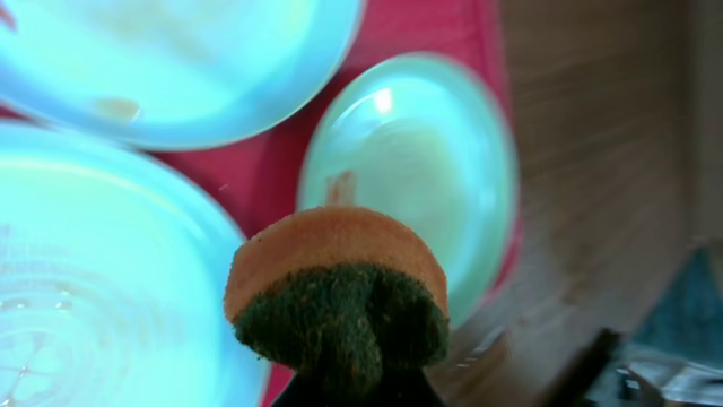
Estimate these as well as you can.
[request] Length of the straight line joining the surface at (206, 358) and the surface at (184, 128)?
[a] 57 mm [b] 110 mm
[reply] b
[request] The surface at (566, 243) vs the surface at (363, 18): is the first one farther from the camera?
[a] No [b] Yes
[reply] b
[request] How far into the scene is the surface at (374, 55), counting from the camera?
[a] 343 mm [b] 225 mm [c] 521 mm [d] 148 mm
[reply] b
